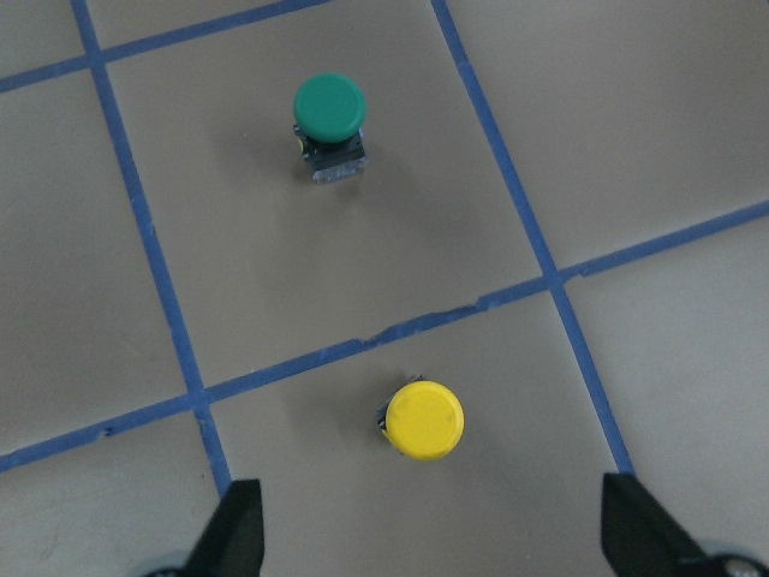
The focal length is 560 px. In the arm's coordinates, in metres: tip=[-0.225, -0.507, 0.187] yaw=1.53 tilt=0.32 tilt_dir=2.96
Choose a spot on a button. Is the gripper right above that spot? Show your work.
Button: at (424, 418)
Going straight down, the gripper lands at: (394, 451)
Error right in the picture ≈ 0.011 m
Error up in the picture ≈ 0.020 m
Picture right, in the arm's axes = (cos(yaw), sin(yaw)) = (cos(1.53), sin(1.53)) = (0.041, 0.999)
Picture up, in the arm's axes = (-sin(yaw), cos(yaw)) = (-0.999, 0.041)
Move = error right * picture right + error up * picture up = 0.011 * (0.041, 0.999) + 0.020 * (-0.999, 0.041) = (-0.020, 0.012) m
Goal = tip + move = (-0.225, -0.507) + (-0.020, 0.012) = (-0.245, -0.495) m
Length of the move = sqrt((-0.020)^2 + 0.012^2) = 0.023 m
Lined up (within 0.02 m)? 0.023 >= 0.02, so no
